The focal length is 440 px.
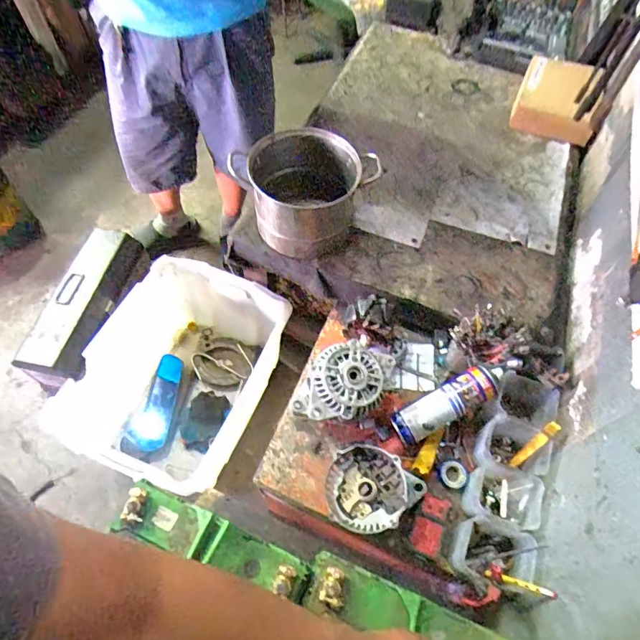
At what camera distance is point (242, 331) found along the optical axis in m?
1.469

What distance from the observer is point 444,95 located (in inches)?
54.24

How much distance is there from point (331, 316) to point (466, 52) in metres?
1.125

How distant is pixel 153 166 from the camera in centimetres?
135.0

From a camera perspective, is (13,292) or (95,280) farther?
(13,292)

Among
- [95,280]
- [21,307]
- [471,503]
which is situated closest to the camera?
[471,503]

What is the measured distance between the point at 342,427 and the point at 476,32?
1.467 metres

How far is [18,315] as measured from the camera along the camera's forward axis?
1548 mm

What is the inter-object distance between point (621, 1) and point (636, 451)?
1374mm

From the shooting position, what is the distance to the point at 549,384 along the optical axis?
2.701 feet

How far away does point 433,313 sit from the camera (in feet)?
3.146

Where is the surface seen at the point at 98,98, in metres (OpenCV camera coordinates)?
(-0.671, -0.671, 1.339)

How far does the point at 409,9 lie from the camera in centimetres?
158.5

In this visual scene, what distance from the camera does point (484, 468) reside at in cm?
79.2

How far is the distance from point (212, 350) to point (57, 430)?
538 mm

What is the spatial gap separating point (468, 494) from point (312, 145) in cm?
79.0

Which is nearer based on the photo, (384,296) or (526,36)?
(384,296)

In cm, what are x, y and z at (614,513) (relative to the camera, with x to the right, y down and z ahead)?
(37.3, 24.5, 55.9)

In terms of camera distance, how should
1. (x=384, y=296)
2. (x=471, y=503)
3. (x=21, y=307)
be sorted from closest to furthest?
(x=471, y=503)
(x=384, y=296)
(x=21, y=307)

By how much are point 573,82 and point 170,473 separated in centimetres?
158.6

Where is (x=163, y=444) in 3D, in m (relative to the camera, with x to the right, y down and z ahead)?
(-0.464, 0.369, 1.307)

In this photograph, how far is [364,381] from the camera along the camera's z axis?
80.3 cm

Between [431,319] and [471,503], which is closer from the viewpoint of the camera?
[471,503]
